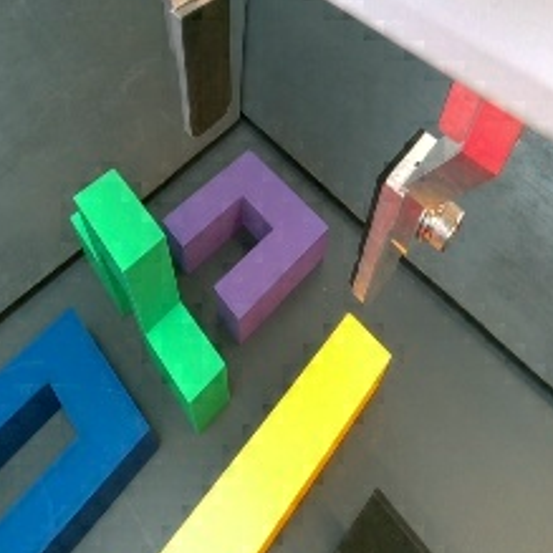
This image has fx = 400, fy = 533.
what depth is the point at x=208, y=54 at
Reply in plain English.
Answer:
The point at x=208, y=54 sits about 13.8 cm away.
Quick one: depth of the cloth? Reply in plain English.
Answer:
This photo doesn't show any cloth.
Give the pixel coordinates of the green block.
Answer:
x=150, y=281
